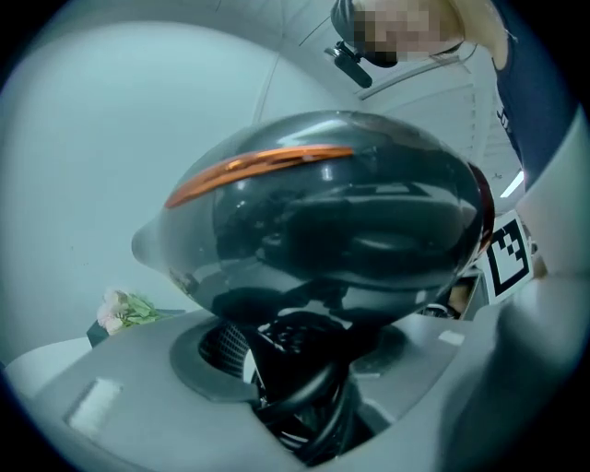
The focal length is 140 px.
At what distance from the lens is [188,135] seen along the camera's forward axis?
11.97 inches

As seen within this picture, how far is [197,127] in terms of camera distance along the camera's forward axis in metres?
0.315

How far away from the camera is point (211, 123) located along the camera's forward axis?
1.101ft

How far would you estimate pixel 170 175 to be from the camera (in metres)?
0.293

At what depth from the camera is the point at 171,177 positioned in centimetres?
29.6
